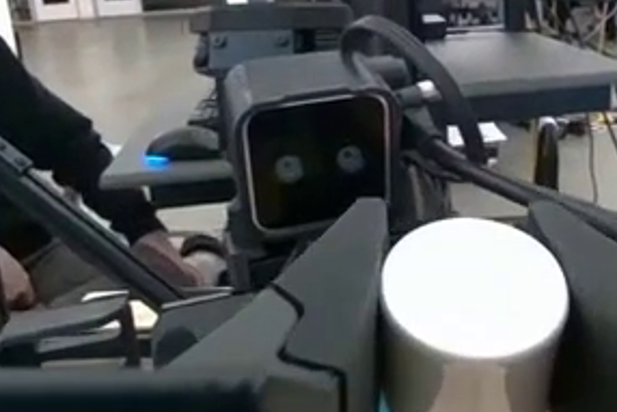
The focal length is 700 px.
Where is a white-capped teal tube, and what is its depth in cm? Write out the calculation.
Location: (473, 287)
Opposite edges: (386, 355), (552, 361)
Size in the image = sqrt((552 - 386)^2 + (361 - 355)^2) = 166 px
True size: about 1.9 cm
Distance = focal length * true size / size in the image = 700 * 1.9 / 166 = 8.0 cm
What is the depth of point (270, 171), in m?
0.204
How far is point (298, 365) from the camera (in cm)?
5.9
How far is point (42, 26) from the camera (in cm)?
528.1
